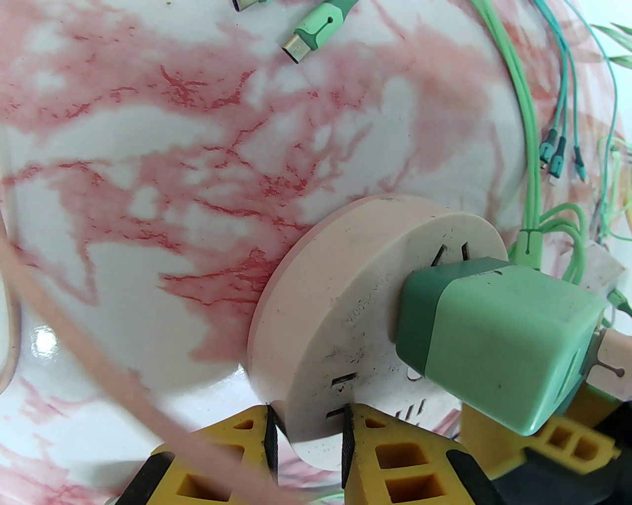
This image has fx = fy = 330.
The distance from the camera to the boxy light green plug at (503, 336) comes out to 2.3 inches.
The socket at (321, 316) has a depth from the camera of 2.9 inches.
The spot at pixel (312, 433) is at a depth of 3.4 inches.
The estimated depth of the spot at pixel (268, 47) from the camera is 2.9 inches.
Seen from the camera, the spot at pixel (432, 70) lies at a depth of 4.0 inches.
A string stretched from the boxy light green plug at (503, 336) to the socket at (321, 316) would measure 1.6 inches.
